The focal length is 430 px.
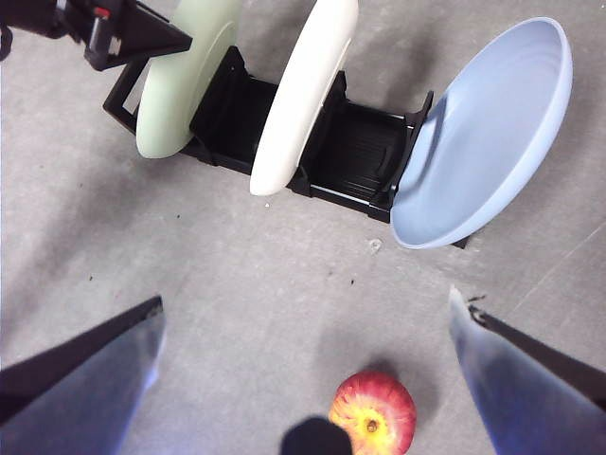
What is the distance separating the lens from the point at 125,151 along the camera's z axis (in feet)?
1.749

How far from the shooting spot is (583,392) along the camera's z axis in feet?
0.232

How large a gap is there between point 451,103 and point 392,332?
0.228m

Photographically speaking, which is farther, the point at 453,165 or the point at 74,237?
the point at 74,237

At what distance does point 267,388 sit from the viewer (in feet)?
0.277

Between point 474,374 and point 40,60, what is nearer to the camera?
point 474,374

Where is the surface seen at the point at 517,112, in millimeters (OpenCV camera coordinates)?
(153, -84, 317)

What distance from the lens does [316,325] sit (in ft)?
1.377

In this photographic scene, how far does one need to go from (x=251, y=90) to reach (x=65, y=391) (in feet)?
1.563

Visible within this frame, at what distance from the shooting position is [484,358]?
0.098 meters

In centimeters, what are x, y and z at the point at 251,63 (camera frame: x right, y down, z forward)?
(-7.4, -20.3, 53.6)

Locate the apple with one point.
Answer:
[371, 412]

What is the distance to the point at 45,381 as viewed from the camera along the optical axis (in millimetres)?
72

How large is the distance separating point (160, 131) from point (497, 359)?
365 mm

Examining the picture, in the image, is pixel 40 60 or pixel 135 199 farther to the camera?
pixel 40 60

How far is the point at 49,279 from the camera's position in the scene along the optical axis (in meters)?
0.498

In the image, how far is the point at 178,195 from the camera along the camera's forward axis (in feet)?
1.630

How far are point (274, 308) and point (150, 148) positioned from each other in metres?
0.195
